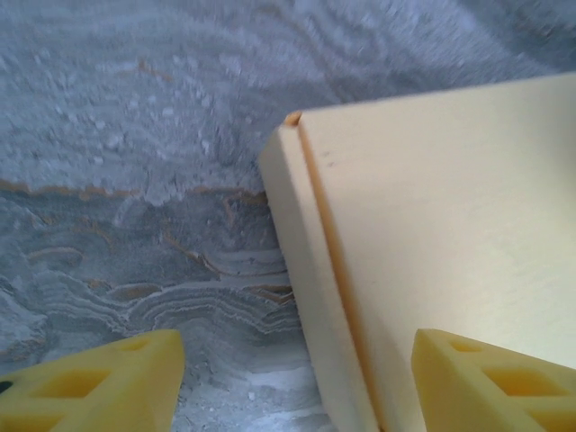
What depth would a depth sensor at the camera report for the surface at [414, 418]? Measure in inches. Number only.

3.9

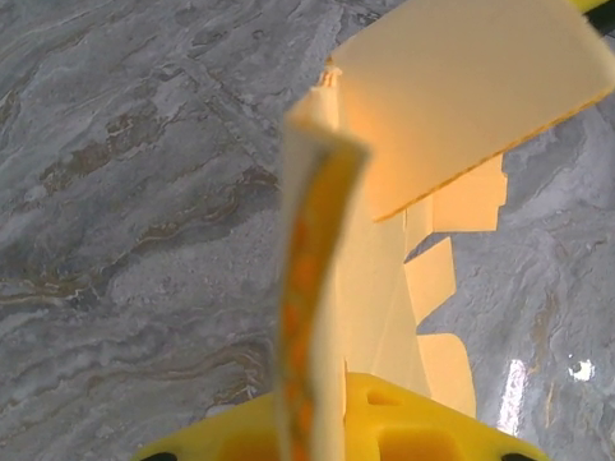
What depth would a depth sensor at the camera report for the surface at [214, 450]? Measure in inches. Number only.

2.6

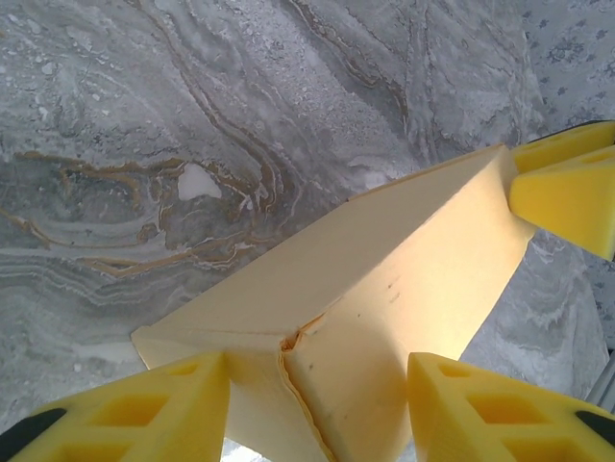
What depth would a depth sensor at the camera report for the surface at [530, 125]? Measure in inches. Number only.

20.1

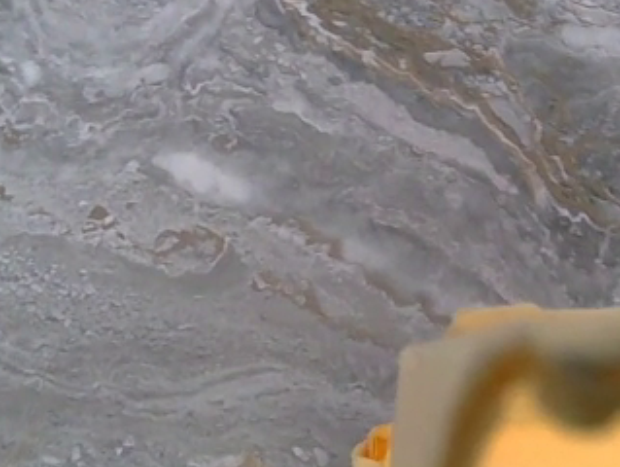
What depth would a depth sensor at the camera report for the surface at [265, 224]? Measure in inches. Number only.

9.6

